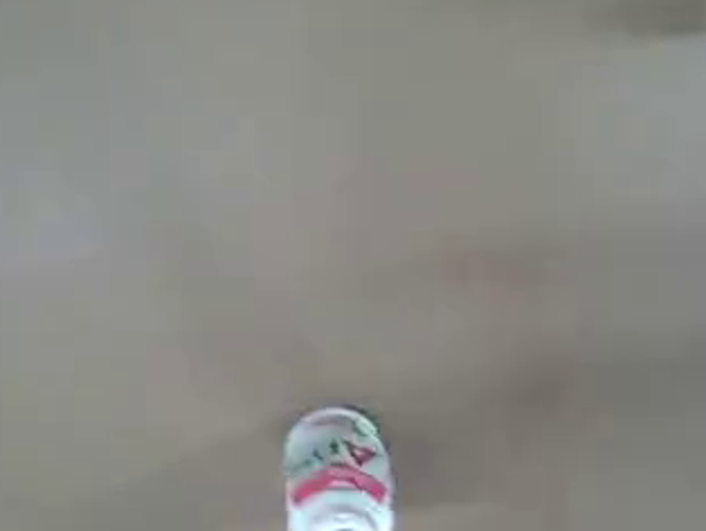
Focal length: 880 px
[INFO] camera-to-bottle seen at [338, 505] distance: 16.9in
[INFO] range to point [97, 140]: 22.9in
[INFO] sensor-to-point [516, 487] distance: 23.9in
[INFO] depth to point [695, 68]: 23.4in
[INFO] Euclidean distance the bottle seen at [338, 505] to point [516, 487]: 8.6in
